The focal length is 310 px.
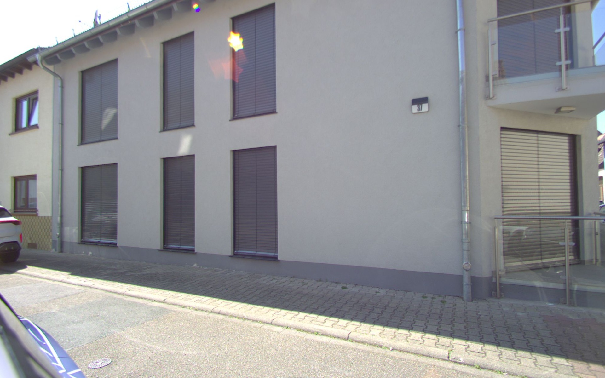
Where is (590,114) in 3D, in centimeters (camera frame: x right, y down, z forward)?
(501, -123, 539)

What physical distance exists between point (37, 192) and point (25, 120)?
2819mm

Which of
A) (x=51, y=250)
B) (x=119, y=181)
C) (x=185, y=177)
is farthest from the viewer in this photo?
(x=51, y=250)

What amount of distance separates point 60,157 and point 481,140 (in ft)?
37.3

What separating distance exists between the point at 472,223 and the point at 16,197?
14.7 metres

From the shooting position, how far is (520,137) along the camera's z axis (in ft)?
15.9

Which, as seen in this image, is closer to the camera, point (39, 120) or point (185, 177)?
point (185, 177)

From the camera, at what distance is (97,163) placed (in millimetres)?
9017

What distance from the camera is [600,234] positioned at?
5.44m

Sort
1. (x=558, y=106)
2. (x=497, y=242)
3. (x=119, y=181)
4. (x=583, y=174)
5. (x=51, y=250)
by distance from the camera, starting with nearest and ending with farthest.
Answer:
(x=497, y=242), (x=558, y=106), (x=583, y=174), (x=119, y=181), (x=51, y=250)

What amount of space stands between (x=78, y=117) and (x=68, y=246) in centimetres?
381

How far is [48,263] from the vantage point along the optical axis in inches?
316

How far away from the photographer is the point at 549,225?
5277 mm

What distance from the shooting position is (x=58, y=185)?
9951 millimetres

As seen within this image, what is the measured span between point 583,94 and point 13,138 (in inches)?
635

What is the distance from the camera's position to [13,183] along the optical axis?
1167 centimetres

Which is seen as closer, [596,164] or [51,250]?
[596,164]

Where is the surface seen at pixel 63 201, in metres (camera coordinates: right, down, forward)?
(-7.33, 0.40, 9.83)

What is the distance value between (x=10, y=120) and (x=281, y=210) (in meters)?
12.1

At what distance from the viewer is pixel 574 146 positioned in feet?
17.9

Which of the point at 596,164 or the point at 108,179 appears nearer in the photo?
the point at 596,164

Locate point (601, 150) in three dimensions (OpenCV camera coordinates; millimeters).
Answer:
(5353, -648, 5550)

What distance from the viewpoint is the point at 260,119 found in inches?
253
